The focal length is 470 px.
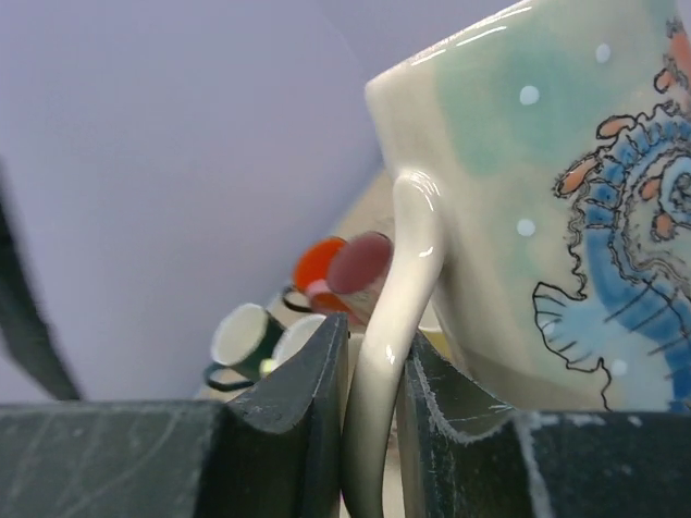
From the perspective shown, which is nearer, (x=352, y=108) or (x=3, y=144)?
(x=3, y=144)

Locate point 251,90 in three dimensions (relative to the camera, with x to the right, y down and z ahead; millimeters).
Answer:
(-141, -254, 728)

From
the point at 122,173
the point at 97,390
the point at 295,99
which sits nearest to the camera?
the point at 122,173

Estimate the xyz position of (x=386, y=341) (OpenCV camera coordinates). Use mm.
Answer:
(9, 18, 103)

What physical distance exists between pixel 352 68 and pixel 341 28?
6.6 cm

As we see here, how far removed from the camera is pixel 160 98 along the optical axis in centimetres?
65.6

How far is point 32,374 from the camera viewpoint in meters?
0.218

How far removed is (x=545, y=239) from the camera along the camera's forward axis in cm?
9.9

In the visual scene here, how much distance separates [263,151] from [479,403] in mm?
731

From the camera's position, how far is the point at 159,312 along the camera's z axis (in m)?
0.729

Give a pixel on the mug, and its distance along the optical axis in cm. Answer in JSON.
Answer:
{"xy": [580, 217], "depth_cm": 9.6}

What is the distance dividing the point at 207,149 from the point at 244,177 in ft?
0.235

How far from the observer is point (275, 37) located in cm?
72.8

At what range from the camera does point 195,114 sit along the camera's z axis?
689mm

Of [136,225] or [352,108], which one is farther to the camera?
[352,108]

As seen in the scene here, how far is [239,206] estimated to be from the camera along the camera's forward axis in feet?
2.504

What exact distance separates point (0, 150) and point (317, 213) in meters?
0.451

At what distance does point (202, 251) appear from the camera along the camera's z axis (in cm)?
74.6
